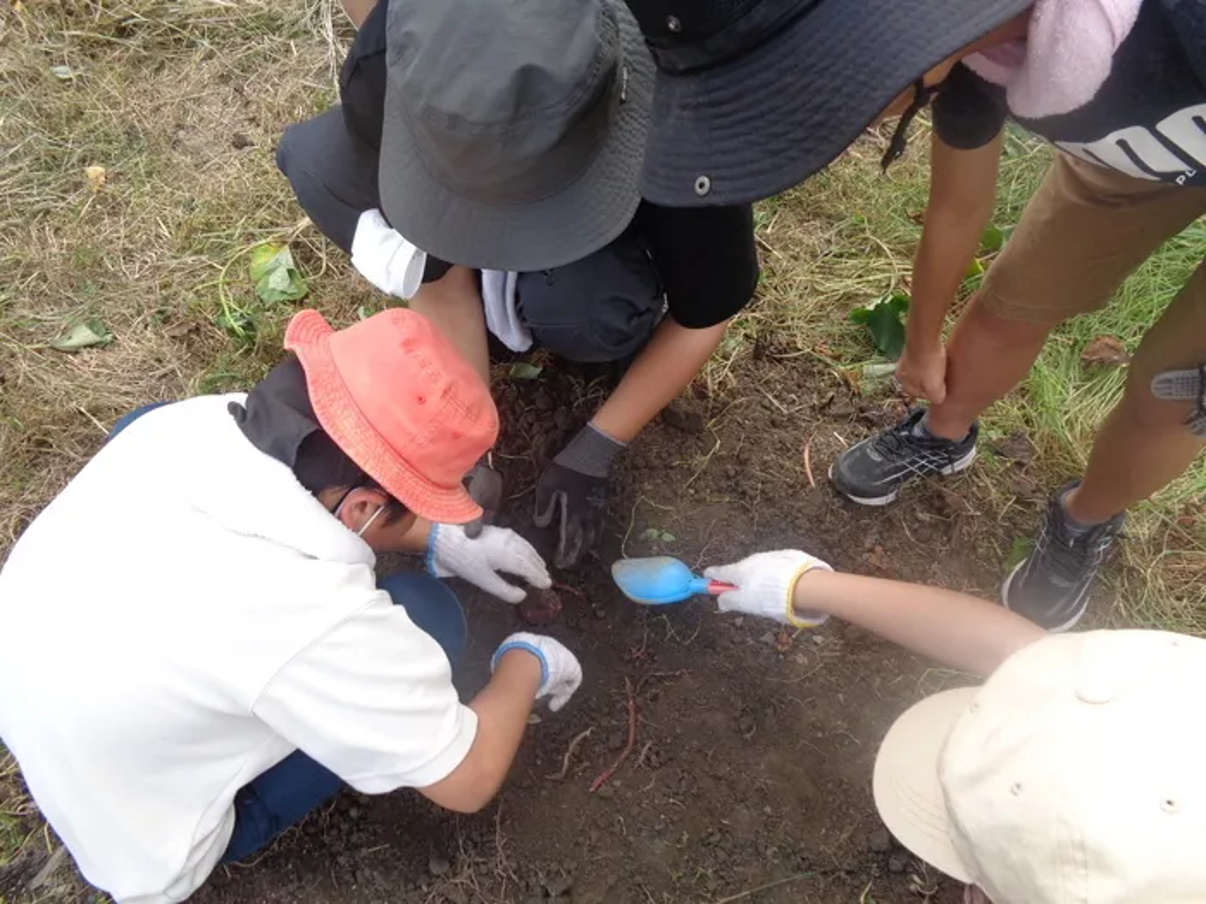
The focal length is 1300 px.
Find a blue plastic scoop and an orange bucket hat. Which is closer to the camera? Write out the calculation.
Blue plastic scoop: pixel (662, 581), depth ≈ 173.9 cm
Orange bucket hat: pixel (398, 405), depth ≈ 136.2 cm
Depths: 136.2 < 173.9
Answer: orange bucket hat
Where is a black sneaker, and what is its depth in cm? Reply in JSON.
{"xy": [1060, 569], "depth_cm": 175.8}
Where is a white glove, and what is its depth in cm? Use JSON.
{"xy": [769, 586], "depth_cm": 162.7}
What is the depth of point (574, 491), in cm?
180.4
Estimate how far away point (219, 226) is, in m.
2.206
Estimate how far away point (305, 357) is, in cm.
138.6
